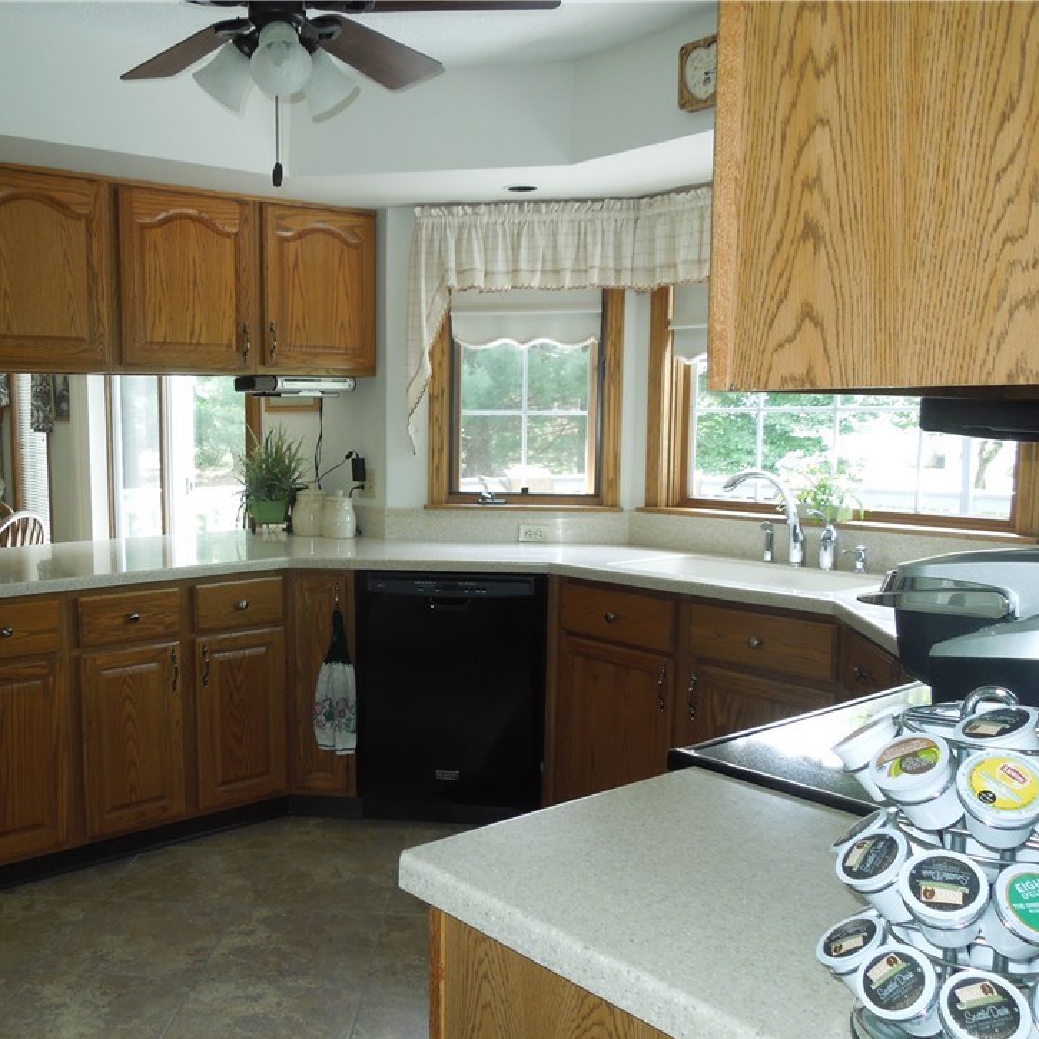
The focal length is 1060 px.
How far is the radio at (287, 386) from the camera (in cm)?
399.7
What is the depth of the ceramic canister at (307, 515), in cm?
411.5
